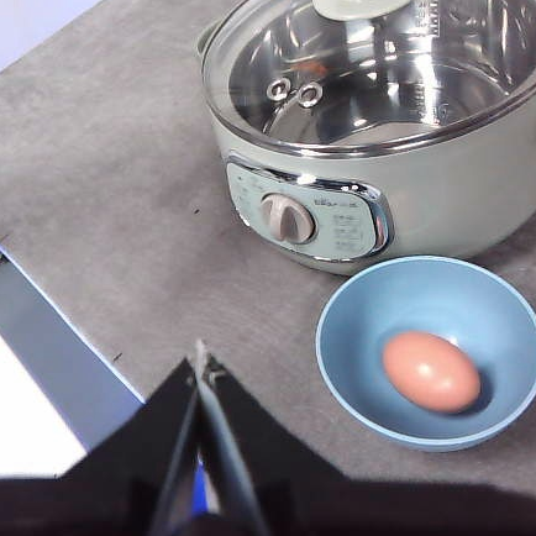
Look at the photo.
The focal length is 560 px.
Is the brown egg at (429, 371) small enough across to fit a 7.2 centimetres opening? yes
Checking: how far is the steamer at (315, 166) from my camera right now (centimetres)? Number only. 32.7
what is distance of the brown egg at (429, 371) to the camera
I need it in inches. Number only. 12.9
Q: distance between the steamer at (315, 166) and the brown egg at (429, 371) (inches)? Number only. 5.4
